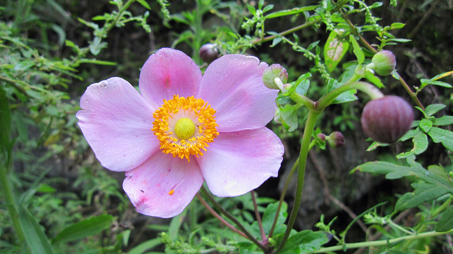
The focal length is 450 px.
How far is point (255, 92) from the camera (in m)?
0.14
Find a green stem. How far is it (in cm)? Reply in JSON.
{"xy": [286, 189], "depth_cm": 14.9}
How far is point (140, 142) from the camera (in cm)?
14.6
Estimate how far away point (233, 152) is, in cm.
14.5
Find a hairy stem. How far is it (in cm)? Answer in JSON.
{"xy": [233, 219], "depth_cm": 13.9}
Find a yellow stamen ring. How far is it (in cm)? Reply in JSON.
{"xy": [184, 126], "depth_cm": 15.8}
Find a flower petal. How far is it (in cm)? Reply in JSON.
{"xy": [117, 124], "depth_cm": 14.5}
